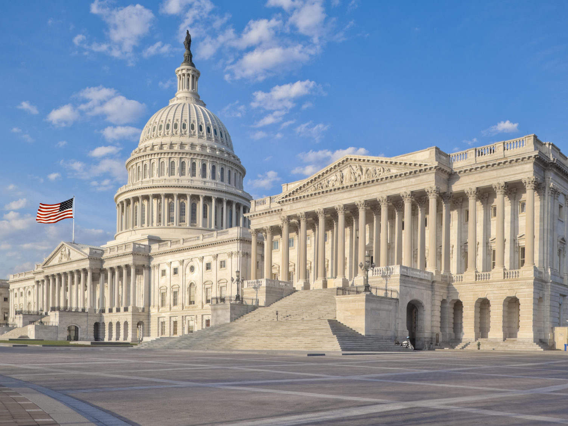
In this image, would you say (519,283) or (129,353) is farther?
(519,283)

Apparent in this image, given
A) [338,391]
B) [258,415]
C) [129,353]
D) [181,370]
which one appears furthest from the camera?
[129,353]

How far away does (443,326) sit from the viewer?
61365 millimetres

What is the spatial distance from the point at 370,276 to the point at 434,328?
24.8 feet

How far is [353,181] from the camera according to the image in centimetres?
6926

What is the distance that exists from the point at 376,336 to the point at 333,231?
994 inches

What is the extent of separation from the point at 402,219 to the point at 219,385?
5188 centimetres

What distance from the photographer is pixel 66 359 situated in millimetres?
34056

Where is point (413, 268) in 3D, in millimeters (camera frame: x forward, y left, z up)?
(60939, -11869, -5063)

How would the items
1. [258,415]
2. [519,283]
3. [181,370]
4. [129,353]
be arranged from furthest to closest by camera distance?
1. [519,283]
2. [129,353]
3. [181,370]
4. [258,415]

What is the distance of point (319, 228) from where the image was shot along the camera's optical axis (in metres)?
73.0

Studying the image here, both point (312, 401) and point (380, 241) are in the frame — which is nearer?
point (312, 401)

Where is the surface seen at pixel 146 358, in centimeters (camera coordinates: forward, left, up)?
(3531, 733, -779)

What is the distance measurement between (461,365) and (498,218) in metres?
32.1

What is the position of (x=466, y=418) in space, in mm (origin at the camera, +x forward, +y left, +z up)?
(12948, -3541, -4002)

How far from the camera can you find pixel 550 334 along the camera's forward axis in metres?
56.1

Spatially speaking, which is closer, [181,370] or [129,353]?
[181,370]

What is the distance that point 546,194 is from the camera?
58.7 m

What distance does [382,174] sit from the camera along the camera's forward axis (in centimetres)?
6650

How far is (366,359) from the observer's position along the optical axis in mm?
35302

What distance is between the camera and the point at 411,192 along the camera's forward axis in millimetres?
63883

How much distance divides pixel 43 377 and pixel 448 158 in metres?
50.1

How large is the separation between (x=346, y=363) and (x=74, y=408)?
1932 centimetres
